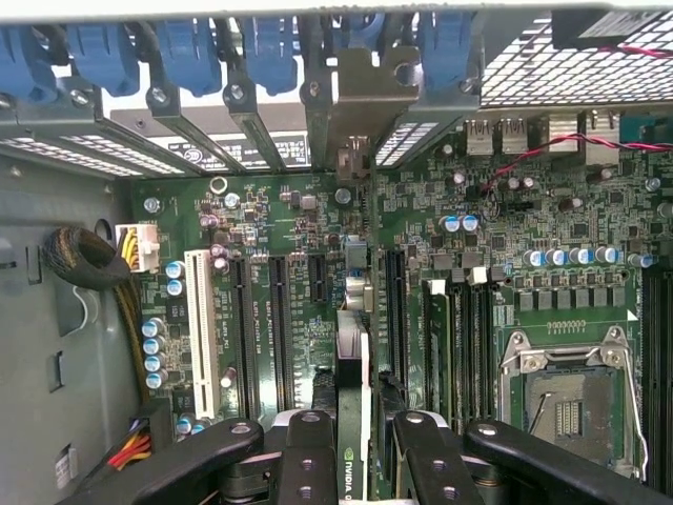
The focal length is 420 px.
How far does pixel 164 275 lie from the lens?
217 millimetres

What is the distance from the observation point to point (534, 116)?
196 millimetres

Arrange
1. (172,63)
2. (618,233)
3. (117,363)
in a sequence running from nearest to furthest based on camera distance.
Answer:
(172,63)
(117,363)
(618,233)

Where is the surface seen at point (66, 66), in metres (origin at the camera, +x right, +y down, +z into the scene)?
(-0.069, -0.049, 0.104)

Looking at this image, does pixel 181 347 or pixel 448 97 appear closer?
pixel 448 97

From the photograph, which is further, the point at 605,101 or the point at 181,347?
the point at 181,347

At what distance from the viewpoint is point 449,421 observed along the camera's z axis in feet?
0.732

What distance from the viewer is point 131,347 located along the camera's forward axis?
0.710ft

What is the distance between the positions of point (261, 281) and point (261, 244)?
0.020m

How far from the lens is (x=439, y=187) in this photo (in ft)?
0.724

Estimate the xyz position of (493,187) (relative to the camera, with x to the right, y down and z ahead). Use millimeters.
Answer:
(84, -37, 219)

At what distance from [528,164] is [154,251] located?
20.1 centimetres

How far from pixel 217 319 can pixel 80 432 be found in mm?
77

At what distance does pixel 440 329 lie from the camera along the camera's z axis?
0.217 m

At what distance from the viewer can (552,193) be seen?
8.78 inches

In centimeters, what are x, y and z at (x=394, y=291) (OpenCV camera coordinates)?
(3.2, 1.8, 22.1)

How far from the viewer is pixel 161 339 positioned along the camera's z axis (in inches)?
8.53

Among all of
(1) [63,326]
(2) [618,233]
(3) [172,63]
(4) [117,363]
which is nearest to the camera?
(3) [172,63]

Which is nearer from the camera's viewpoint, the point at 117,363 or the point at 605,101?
the point at 605,101

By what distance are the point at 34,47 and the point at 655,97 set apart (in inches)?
9.02

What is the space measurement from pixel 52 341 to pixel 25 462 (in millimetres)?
42

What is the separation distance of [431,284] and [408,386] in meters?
0.059

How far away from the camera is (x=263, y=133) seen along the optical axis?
0.136 meters
